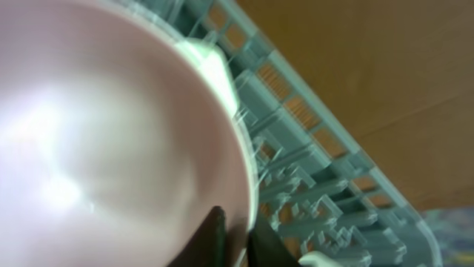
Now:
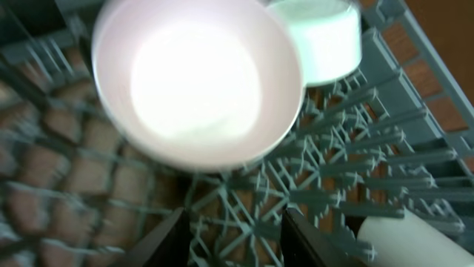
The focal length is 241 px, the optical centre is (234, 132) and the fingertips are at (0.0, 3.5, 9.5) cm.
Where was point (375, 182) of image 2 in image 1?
[287, 230]
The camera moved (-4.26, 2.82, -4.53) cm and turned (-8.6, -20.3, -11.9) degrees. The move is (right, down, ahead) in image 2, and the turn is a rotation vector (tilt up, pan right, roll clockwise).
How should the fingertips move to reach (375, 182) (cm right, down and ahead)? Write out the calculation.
In image 1: (287, 230)
Lens distortion: small
Without the rotation = (287, 230) rotated by (8.6, 20.3, 11.9) degrees = (361, 219)
Disparity in y = 219 - 182 = 37 px
Pixels from centre = 219 - 132 = 87 px
Depth = (focal length * move down - pixels from centre * move ahead) / disparity = (241 * 2.82 - 87 * (-4.53)) / 37 = (679.62 - (-394.11)) / 37 = 1073.73 / 37 = 29.0 cm
Right of the camera = (x - centre x) * depth / focal length = (375 - 234) * 29.0 / 241 = 17.0 cm
Down from the camera = (y - centre y) * depth / focal length = (182 - 132) * 29.0 / 241 = 6.0 cm
Offset = (right, down, depth) - fingertips = (17.0, 6.0, 29.0) - (0.0, 3.5, 9.5) = (17.0, 2.5, 19.5) cm
Between the fingers? no
